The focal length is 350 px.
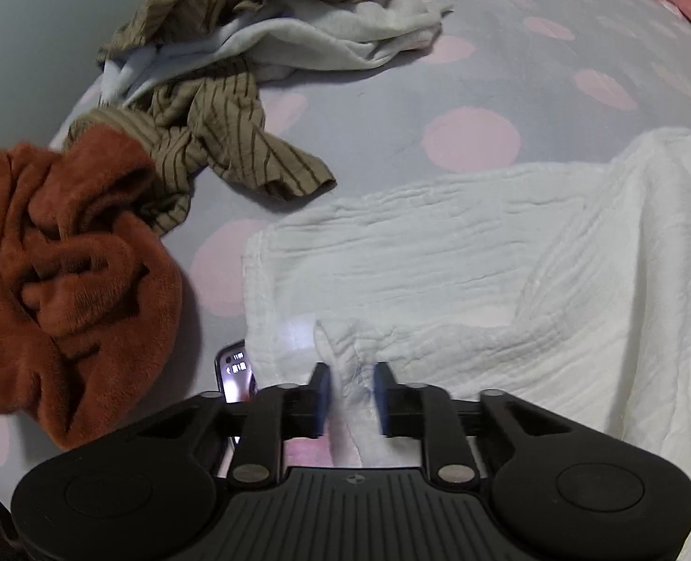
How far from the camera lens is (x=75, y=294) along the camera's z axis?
0.477 ft

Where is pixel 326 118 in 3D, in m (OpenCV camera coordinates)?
(-0.016, -0.130, 0.260)

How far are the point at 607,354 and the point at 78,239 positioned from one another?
0.987 ft

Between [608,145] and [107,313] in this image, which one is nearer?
[107,313]

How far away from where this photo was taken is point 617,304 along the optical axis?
0.146 meters

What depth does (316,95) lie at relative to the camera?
278 millimetres

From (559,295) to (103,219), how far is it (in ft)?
0.923

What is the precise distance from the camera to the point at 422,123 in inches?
9.33

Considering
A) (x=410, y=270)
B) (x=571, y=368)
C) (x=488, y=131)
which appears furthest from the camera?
(x=488, y=131)

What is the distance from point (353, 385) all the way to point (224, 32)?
1.051 ft

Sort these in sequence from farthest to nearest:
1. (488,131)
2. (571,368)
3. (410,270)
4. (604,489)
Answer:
(488,131) → (410,270) → (571,368) → (604,489)

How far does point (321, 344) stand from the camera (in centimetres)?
16.3

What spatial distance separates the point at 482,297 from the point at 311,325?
8.8 centimetres

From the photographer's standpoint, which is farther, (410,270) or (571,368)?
(410,270)

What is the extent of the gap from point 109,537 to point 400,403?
86 mm

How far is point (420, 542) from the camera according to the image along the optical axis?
42 mm

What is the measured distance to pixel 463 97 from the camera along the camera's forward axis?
244 millimetres

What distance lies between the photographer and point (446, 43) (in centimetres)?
29.0

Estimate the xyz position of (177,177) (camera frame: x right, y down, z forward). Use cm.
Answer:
(-12.9, -7.9, 23.9)

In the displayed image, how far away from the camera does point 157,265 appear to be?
18.1 centimetres

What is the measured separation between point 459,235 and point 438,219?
0.64 inches

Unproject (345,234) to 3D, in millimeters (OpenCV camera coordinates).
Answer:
(0, -27, 202)

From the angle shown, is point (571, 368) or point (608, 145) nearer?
point (571, 368)
